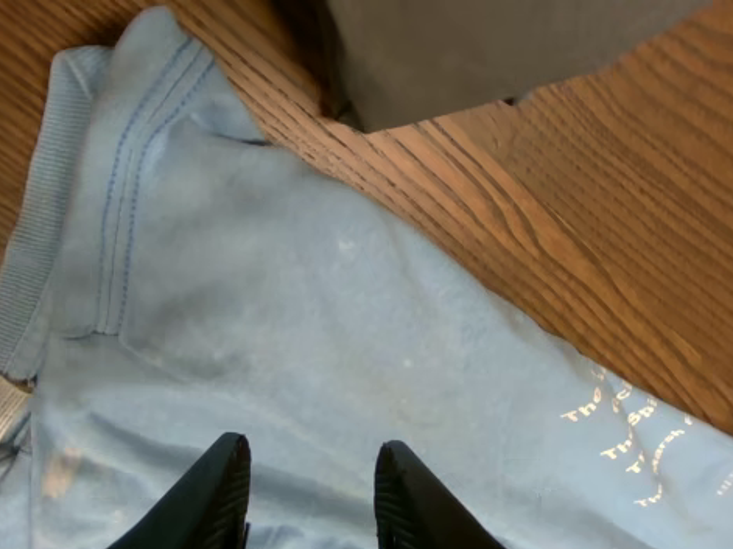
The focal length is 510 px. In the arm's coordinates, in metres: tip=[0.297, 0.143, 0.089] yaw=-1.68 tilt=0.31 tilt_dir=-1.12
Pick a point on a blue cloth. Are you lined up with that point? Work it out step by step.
Blue cloth: pixel (223, 302)
Going straight down, the gripper lands at: (245, 299)
Offset right in the picture ~ -0.008 m
Offset up in the picture ~ -0.001 m
Picture right, in the arm's axes = (cos(yaw), sin(yaw)) = (cos(-1.68), sin(-1.68)) = (-0.109, -0.994)
Picture up, in the arm's axes = (-sin(yaw), cos(yaw)) = (0.994, -0.109)
Move = offset right * picture right + offset up * picture up = -0.008 * (-0.109, -0.994) + (-0.001) * (0.994, -0.109) = (0.000, 0.008) m
New position = tip + move = (0.297, 0.143) + (0.000, 0.008) = (0.297, 0.151) m
Length of the move = sqrt(0.000**2 + 0.008**2) = 0.008 m
Lined up (within 0.02 m)? 0.008 < 0.02, so yes
